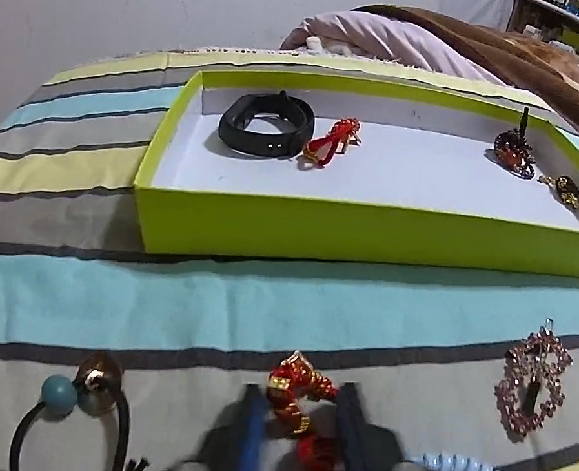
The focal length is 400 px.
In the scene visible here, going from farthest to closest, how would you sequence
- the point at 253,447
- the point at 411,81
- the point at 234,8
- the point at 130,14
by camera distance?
the point at 234,8
the point at 130,14
the point at 411,81
the point at 253,447

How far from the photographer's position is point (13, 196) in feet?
0.626

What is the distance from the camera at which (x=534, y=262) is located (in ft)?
0.548

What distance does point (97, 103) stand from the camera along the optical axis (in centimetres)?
28.8

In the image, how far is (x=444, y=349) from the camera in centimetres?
14.0

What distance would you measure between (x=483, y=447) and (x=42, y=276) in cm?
18.8

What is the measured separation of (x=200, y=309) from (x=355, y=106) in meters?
0.190

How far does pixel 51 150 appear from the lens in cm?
23.0

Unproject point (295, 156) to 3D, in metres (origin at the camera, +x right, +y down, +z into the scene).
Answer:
(0.003, -0.046, 0.227)

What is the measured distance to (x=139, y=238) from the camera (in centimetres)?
17.1

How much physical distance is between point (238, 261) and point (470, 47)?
62.5 centimetres

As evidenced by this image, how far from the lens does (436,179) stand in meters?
0.227

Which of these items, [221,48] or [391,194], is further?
[221,48]

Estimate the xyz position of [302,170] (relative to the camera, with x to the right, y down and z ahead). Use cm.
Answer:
(0.7, -3.6, 21.6)

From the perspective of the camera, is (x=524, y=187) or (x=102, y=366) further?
(x=524, y=187)

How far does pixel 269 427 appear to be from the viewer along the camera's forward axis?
11.3cm

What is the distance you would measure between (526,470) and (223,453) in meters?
0.106

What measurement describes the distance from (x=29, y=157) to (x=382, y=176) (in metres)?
0.228

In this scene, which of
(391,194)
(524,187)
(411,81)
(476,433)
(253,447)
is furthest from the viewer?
(411,81)

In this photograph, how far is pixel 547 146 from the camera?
267 mm

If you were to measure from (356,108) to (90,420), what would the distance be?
248 mm

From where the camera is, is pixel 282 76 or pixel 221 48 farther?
pixel 221 48

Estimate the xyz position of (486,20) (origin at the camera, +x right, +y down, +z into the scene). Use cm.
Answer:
(105.6, -122.9, 177.2)
